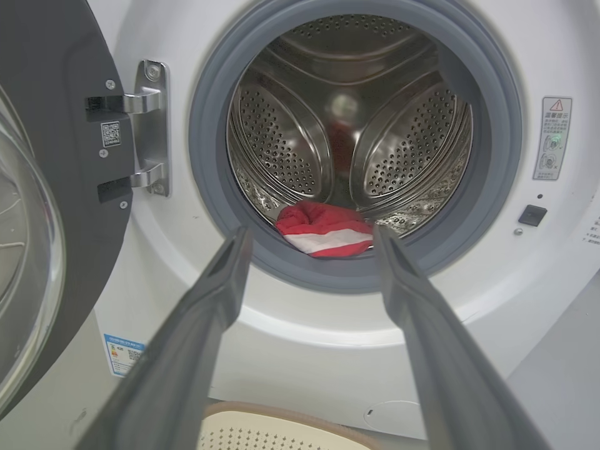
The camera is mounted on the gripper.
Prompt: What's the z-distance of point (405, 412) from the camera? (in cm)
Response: 50.3

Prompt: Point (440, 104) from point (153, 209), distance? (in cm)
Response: 59.2

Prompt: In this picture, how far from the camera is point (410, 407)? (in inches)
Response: 19.4

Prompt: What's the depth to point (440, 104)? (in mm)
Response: 634

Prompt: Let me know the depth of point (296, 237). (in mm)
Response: 452

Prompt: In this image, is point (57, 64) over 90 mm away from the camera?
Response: Yes

